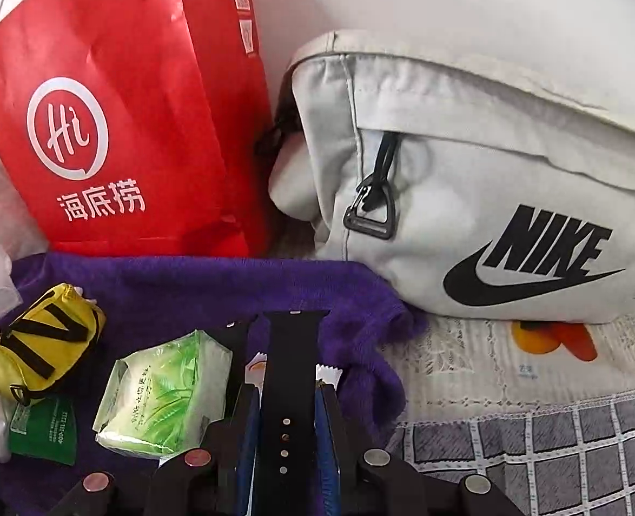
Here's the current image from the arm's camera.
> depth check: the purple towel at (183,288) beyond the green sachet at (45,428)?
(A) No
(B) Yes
(B) Yes
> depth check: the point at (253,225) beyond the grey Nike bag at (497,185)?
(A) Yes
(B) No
(A) Yes
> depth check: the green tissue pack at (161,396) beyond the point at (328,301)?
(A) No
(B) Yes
(A) No
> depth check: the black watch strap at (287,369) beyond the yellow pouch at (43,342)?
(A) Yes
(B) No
(B) No
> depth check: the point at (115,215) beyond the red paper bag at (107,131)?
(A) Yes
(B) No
(A) Yes
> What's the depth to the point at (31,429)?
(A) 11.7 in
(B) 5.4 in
(B) 5.4 in
